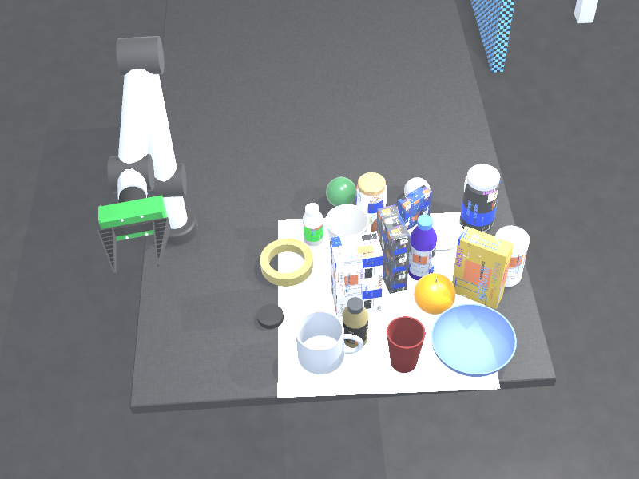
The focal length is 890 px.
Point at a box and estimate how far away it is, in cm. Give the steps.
Position in the image: (356, 271)
Opposite edges: (330, 275), (382, 272)
Size in the image = √((382 - 330)² + (275 - 272)²) = 52 px
Actual size ≈ 9.7 cm
Depth = focal length × actual size / size in the image = 890 × 9.7 / 52 = 166.0 cm
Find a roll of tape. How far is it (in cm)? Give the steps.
Position in the image: (290, 276)
Opposite edges: (260, 262), (312, 262)
Size in the image = 312 - 260 = 52 px
Actual size ≈ 10.7 cm
Depth = focal length × actual size / size in the image = 890 × 10.7 / 52 = 183.1 cm
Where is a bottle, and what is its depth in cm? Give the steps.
Position in the image: (422, 248)
Opposite edges: (409, 246), (435, 248)
Size in the image = √((435 - 409)² + (248 - 246)²) = 26 px
Actual size ≈ 5.0 cm
Depth = focal length × actual size / size in the image = 890 × 5.0 / 26 = 171.2 cm
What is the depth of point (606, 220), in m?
3.02
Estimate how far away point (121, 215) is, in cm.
152.0
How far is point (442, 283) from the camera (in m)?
1.73
